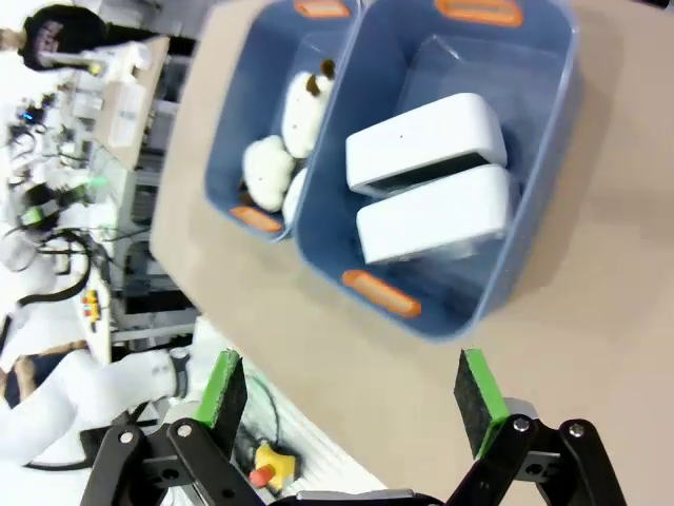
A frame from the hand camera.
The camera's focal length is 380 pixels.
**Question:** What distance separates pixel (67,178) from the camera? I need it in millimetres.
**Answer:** 2196 millimetres

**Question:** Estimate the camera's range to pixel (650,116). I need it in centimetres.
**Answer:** 22.6 centimetres

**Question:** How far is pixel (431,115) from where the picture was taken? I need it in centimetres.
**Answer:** 28.1 centimetres

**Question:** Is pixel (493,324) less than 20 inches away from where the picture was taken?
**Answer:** yep

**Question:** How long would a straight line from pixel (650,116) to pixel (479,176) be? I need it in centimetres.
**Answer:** 17.4 centimetres

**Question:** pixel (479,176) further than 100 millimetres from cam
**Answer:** yep

